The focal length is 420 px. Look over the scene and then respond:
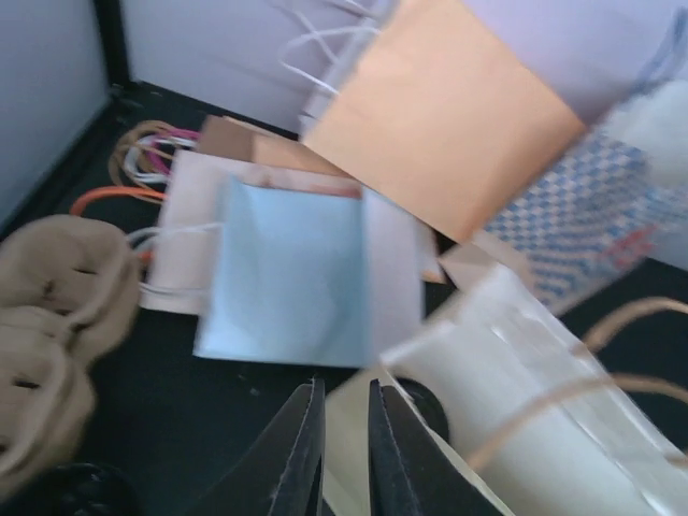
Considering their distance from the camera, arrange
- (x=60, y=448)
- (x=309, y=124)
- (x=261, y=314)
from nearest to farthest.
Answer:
(x=60, y=448) → (x=261, y=314) → (x=309, y=124)

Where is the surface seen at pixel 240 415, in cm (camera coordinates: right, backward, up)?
(-10.7, -42.4, -15.6)

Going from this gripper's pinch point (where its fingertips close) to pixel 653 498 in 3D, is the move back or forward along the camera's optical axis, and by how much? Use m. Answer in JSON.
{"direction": "forward", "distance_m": 0.160}

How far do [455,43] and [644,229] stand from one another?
270 millimetres

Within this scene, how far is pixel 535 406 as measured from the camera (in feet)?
0.980

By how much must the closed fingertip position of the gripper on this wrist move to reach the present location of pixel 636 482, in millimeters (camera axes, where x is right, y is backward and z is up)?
(181, -164, -105)

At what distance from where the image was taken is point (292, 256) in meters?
0.486

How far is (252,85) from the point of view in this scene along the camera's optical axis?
2.087 ft

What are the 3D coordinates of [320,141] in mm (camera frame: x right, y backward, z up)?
(-28, -474, 134)

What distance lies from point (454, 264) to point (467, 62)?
0.267m

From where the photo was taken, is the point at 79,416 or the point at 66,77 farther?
the point at 66,77

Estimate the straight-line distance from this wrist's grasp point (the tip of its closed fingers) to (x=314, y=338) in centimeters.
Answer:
36.9

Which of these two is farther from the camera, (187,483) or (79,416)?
(187,483)

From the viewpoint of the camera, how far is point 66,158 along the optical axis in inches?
22.00

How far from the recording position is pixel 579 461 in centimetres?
28.8

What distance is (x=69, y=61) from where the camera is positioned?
1.771 feet

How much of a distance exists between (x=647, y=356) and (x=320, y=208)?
1.792 feet

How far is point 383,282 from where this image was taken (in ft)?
1.598

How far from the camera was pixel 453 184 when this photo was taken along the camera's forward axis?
0.524m

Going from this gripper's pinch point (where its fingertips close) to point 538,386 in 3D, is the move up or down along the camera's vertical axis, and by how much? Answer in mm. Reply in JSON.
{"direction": "down", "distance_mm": 54}

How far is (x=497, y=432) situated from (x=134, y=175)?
49.9 cm

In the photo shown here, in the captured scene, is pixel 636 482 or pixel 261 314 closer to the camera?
pixel 636 482

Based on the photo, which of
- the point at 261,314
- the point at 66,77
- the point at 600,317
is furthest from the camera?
the point at 600,317

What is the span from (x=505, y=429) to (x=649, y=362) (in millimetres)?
449

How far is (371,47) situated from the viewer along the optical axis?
42.2cm

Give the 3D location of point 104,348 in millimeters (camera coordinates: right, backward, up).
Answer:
(-214, -371, -78)

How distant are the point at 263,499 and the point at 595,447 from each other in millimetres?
294
